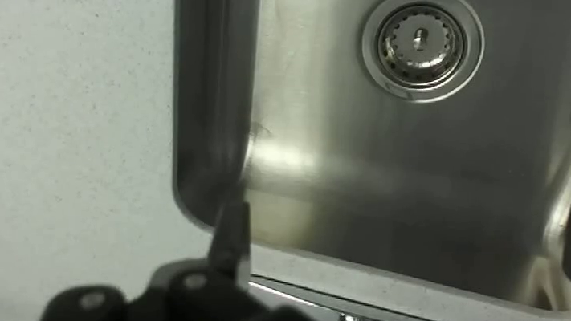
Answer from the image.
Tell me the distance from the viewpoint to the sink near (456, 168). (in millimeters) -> 622mm
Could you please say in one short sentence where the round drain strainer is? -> The drain strainer is in the bottom of the sink.
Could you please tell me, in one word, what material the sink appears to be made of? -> Metal
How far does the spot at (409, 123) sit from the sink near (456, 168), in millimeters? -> 70mm
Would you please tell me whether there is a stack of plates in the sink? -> No, there are no plates.
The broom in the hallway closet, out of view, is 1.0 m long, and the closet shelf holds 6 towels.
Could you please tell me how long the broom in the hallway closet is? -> The broom is 1.0 m long.
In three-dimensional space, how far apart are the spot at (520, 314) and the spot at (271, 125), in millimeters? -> 314mm
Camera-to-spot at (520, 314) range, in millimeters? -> 510mm
